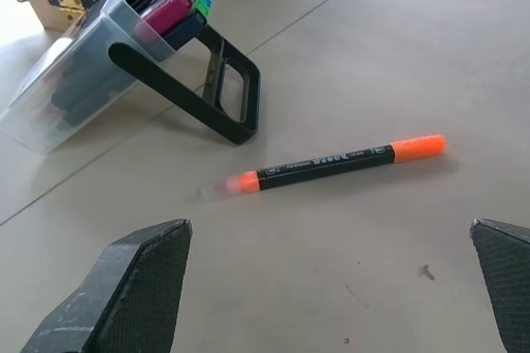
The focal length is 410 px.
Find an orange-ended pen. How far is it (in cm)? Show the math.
Location: (413, 149)
Endpoints: (212, 189), (445, 142)
Span in pixels = √((445 − 212)² + (189 − 142)²) = 238 px
Real span ≈ 13.6 cm
Distance from the camera = focal length × real span / span in pixels = 410 × 13.6 / 238 = 23.4 cm
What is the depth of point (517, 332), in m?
0.08
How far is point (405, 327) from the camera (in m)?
0.17
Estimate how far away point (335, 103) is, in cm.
27.4
